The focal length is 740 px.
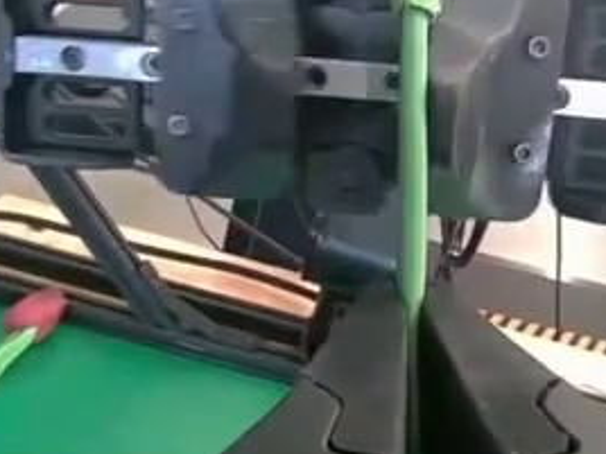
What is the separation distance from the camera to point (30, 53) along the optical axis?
188 mm

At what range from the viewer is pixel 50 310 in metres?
0.559

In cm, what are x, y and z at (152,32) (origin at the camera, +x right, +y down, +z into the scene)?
(-4.0, -5.1, 19.3)

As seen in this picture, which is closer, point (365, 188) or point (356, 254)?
point (365, 188)

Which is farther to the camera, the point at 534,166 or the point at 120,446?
the point at 120,446

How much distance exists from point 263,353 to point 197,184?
0.420 meters

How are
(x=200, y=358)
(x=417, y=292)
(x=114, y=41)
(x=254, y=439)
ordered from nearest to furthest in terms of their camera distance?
(x=254, y=439)
(x=417, y=292)
(x=114, y=41)
(x=200, y=358)

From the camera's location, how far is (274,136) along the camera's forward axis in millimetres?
171

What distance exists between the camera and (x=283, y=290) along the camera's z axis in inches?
26.61

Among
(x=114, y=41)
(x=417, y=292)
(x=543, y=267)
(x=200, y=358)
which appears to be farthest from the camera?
(x=543, y=267)

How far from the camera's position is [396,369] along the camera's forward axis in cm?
7.6

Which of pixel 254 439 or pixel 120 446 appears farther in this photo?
pixel 120 446

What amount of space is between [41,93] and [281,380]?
0.413m

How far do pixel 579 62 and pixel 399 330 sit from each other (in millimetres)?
124

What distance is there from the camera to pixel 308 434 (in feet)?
0.208

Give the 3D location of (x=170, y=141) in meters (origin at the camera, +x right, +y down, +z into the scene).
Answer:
(-0.031, -0.020, 0.174)

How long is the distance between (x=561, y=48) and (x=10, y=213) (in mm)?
615

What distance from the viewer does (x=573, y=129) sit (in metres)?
0.184

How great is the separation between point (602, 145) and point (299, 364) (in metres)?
0.419

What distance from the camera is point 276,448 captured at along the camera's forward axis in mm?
61

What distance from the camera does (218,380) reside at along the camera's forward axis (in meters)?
0.563

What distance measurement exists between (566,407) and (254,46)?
121 mm

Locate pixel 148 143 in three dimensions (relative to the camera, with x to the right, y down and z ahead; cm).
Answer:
(-4.1, -2.3, 19.7)
